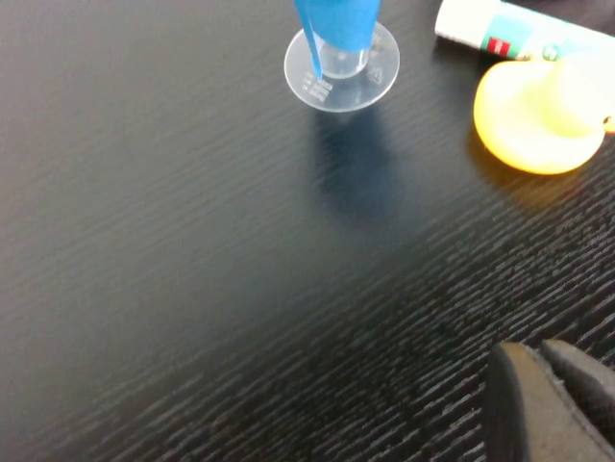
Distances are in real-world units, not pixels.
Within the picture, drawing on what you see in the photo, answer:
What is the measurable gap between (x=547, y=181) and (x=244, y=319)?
131mm

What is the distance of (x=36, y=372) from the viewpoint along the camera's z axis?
8.73 inches

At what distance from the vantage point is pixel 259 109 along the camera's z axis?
0.863 ft

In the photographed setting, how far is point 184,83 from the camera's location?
10.75 inches

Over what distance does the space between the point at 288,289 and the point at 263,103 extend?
90 millimetres

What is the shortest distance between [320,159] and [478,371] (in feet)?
0.35

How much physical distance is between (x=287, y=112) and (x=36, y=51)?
0.13m

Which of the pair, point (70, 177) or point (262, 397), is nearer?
point (262, 397)

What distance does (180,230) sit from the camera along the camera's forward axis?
241 mm

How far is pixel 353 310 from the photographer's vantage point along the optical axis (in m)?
0.22

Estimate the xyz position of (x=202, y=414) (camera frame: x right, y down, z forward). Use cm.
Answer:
(-3.8, 6.3, 20.9)

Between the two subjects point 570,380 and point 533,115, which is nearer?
point 570,380

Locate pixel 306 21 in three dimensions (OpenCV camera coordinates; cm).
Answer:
(-0.1, -8.4, 23.0)

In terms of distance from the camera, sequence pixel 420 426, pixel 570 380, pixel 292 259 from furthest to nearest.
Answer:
pixel 292 259
pixel 420 426
pixel 570 380

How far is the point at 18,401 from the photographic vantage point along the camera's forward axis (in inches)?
8.57

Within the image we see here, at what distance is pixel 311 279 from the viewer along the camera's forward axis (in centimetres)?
22.7

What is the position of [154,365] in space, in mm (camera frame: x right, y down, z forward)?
(-58, 48, 219)

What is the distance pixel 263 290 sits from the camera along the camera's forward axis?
22.7 centimetres

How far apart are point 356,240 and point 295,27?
0.12 metres

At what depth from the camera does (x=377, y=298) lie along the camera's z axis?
0.725ft

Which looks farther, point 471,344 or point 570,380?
point 471,344

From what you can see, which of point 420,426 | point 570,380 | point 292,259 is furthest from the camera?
point 292,259
